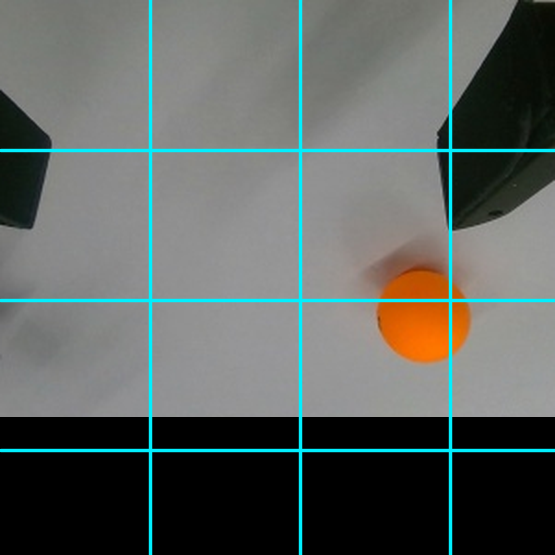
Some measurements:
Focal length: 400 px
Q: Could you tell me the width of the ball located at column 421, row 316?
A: 3.9 centimeters
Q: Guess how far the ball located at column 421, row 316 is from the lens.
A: 16.7 centimeters
